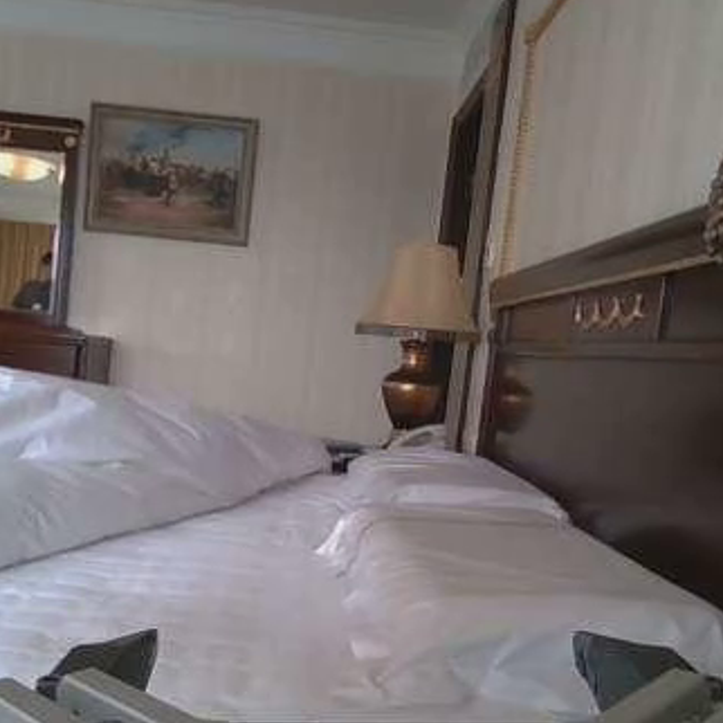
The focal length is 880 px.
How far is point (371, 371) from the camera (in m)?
4.37
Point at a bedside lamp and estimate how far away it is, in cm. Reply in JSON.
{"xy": [418, 306], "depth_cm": 295.9}
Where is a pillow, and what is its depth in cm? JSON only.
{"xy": [398, 479], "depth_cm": 184.3}
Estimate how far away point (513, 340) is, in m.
2.38
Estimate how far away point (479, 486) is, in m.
1.81
